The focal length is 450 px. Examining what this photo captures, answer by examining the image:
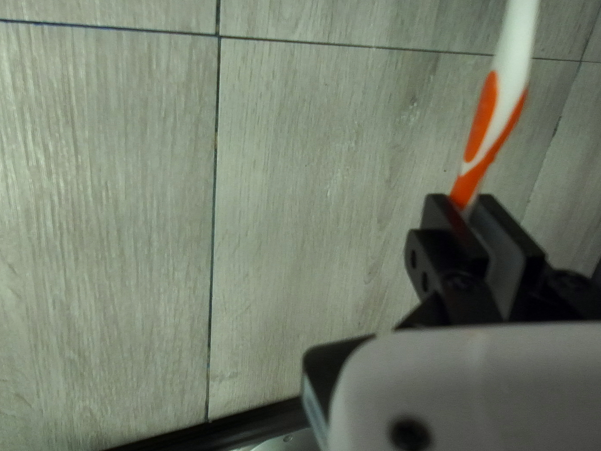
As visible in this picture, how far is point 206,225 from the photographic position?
296 millimetres

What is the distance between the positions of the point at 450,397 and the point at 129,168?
23.0 cm

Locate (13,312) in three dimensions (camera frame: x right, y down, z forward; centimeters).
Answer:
(-17.3, 5.3, 26.7)

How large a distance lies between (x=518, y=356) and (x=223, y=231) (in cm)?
24.3

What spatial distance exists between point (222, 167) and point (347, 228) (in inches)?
4.60

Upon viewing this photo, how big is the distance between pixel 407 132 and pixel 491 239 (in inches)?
8.25

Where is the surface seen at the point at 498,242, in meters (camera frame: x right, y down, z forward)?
(0.058, 0.005, 0.136)

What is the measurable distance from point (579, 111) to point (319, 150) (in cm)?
25.8

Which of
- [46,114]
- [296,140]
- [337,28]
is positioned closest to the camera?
[46,114]

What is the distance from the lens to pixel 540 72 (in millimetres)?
364

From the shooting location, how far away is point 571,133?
1.362 ft

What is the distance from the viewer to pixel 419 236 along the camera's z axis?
5.76 inches

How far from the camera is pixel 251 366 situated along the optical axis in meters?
0.374

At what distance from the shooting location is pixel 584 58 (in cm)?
37.9

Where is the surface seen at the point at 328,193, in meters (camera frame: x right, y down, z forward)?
(0.020, -0.024, 0.328)

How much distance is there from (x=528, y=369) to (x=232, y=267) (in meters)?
0.259

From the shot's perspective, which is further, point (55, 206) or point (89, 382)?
point (89, 382)

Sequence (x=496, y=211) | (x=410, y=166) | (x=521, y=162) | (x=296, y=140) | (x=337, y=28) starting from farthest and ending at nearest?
(x=521, y=162)
(x=410, y=166)
(x=296, y=140)
(x=337, y=28)
(x=496, y=211)

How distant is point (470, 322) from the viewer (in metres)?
0.105

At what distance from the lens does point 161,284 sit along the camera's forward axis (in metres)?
0.303

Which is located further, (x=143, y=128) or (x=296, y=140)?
(x=296, y=140)

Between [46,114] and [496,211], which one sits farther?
[46,114]

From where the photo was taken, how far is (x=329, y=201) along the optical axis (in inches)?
13.07
